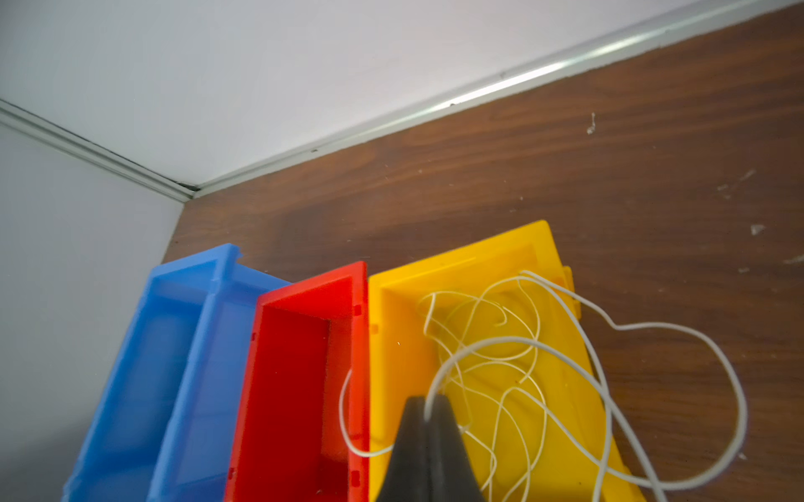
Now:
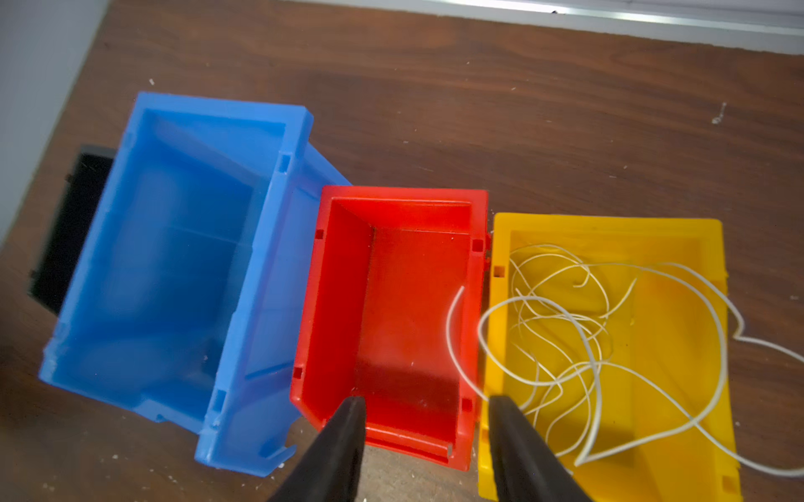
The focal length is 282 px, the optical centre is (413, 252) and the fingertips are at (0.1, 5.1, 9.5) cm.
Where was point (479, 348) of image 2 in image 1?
[367, 412]
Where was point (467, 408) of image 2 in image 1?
[356, 482]
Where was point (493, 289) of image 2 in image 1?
[371, 347]
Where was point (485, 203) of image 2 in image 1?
[362, 271]
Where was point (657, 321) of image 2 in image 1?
[560, 339]
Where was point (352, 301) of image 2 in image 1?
[303, 394]
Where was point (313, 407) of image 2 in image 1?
out of view
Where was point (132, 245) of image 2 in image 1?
[140, 382]
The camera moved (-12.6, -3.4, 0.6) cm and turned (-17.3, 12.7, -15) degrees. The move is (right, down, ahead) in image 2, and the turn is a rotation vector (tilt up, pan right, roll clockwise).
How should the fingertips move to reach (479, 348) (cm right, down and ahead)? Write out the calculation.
Same point in image 1: (367, 412)
Lens distortion: small
With the camera's turn undone = (367, 412) rotated by (17.3, -12.7, 15) degrees = (280, 297)
Disparity in x = 280 - 479 = -199 px
Pixels from centre = 280 - 413 = -133 px
Depth = (focal length * move right - pixels from centre * move ahead) / disparity = (282 * (-12.6) - (-133) * 0.6) / (-199) = (-3553.2 - (-79.8)) / (-199) = -3473.4 / (-199) = 17.5 cm
Right of the camera ≈ 4.0 cm
Down from the camera ≈ 5.5 cm
Offset = (right, down, depth) - fingertips = (4.0, 5.5, 17.5) - (0.1, 5.1, 9.5) = (3.9, 0.4, 8.0) cm
If I closed now, would that point be between the fingertips? no
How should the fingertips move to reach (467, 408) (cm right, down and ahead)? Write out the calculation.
Same point in image 1: (356, 482)
Lens distortion: small
With the camera's turn undone = (356, 482) rotated by (17.3, -12.7, 15) degrees = (259, 352)
Disparity in x = 259 - 467 = -208 px
Pixels from centre = 259 - 413 = -154 px
Depth = (focal length * move right - pixels from centre * move ahead) / disparity = (282 * (-12.6) - (-154) * 0.6) / (-208) = (-3553.2 - (-92.4)) / (-208) = -3460.8 / (-208) = 16.6 cm
Right of the camera ≈ 3.1 cm
Down from the camera ≈ 8.6 cm
Offset = (right, down, depth) - fingertips = (3.1, 8.6, 16.6) - (0.1, 5.1, 9.5) = (3.0, 3.5, 7.1) cm
If I closed now, would that point be between the fingertips? no
